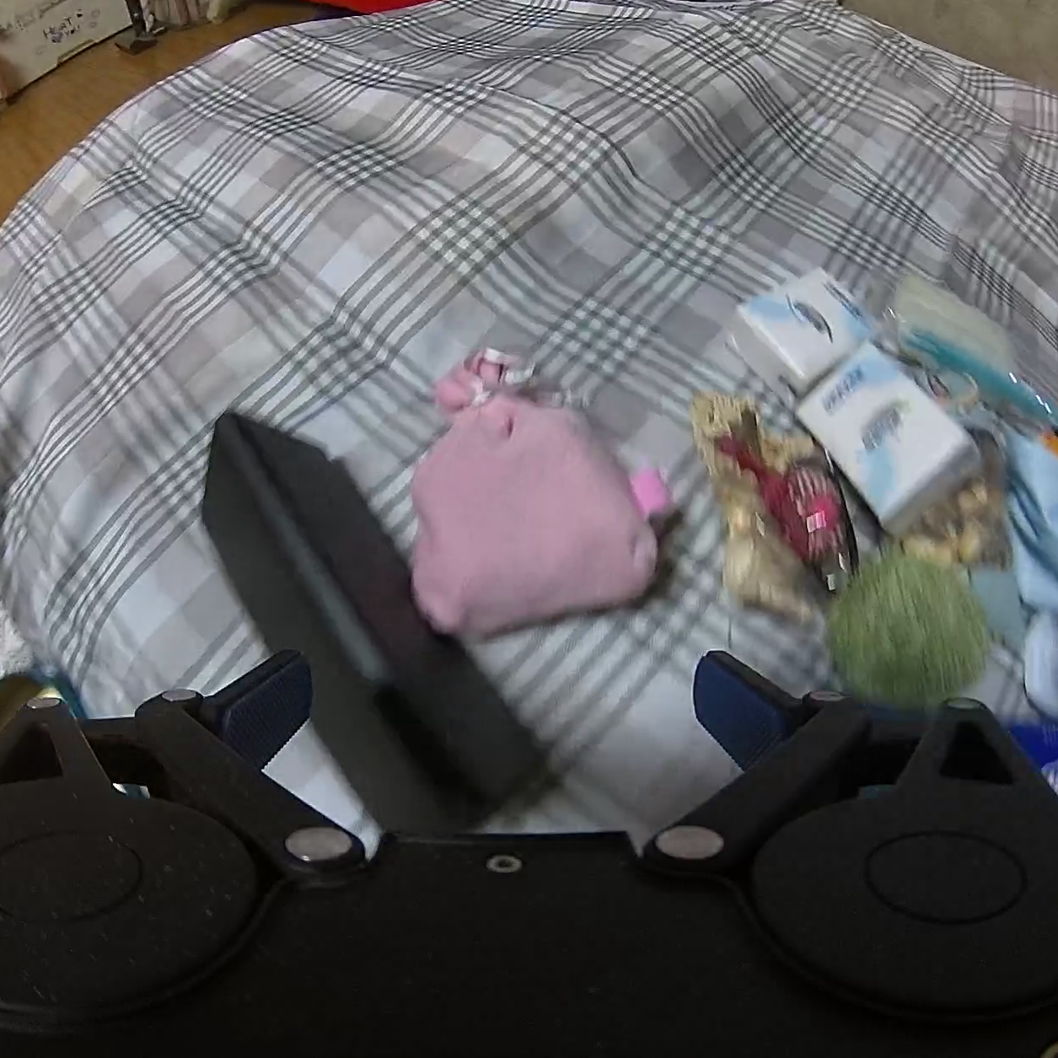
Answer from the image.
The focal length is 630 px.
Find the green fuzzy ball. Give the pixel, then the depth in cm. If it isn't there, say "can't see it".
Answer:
x=910, y=629, 18 centimetres
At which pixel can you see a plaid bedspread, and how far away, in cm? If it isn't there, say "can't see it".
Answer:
x=417, y=216, 32 centimetres
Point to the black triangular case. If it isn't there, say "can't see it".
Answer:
x=350, y=604
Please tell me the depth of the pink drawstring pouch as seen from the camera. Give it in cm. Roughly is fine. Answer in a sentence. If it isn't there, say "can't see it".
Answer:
I'd estimate 21 centimetres.
